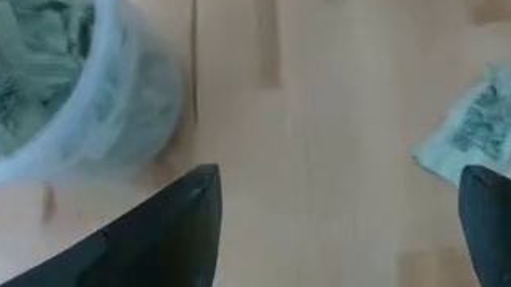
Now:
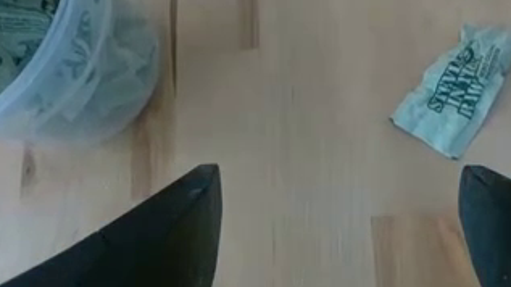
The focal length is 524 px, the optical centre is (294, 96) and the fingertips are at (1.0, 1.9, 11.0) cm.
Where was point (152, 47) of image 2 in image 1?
[174, 85]
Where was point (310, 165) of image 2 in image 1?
[334, 203]
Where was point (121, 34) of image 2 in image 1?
[145, 74]
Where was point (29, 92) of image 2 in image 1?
[60, 139]
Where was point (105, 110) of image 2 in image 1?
[128, 149]
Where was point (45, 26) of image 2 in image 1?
[74, 72]
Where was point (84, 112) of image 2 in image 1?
[109, 152]
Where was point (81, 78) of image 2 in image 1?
[107, 120]
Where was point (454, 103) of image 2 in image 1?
[479, 143]
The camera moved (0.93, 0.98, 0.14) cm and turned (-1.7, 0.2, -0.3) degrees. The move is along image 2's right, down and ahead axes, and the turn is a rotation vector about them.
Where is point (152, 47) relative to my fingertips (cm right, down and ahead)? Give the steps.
In image 1: (174, 85)
Lens distortion: small
Without the rotation = (174, 85) rotated by (1.7, -0.2, 0.3) degrees = (172, 69)
Shift in y = 69 - 47 = 22 px
Pixels from centre = 69 - 96 = -27 px
Depth = (focal length * move down - pixels from centre * move ahead) / shift = (524 * 0.98 - (-27) * 0.14) / 22 = (513.52 - (-3.78)) / 22 = 517.3 / 22 = 23.5 cm
Right of the camera = (x - centre x) * depth / focal length = (152 - 294) * 23.5 / 524 = -6.4 cm
Down from the camera = (y - centre y) * depth / focal length = (47 - 96) * 23.5 / 524 = -2.2 cm
Offset = (right, down, depth) - fingertips = (-6.4, -2.2, 23.5) - (1.0, 1.9, 11.0) = (-7.4, -4.1, 12.5) cm
Between the fingers? no
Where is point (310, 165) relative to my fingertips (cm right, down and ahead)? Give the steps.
In image 1: (334, 203)
Lens distortion: small
Without the rotation = (334, 203) rotated by (1.7, -0.2, 0.3) degrees = (331, 187)
Shift in y = 187 - 165 = 22 px
Pixels from centre = 187 - 96 = 91 px
Depth = (focal length * move down - pixels from centre * move ahead) / shift = (524 * 0.98 - 91 * 0.14) / 22 = (513.52 - 12.74) / 22 = 500.78 / 22 = 22.8 cm
Right of the camera = (x - centre x) * depth / focal length = (310 - 294) * 22.8 / 524 = 0.7 cm
Down from the camera = (y - centre y) * depth / focal length = (165 - 96) * 22.8 / 524 = 3.0 cm
Offset = (right, down, depth) - fingertips = (0.7, 3.0, 22.8) - (1.0, 1.9, 11.0) = (-0.3, 1.1, 11.8) cm
Between the fingers? no
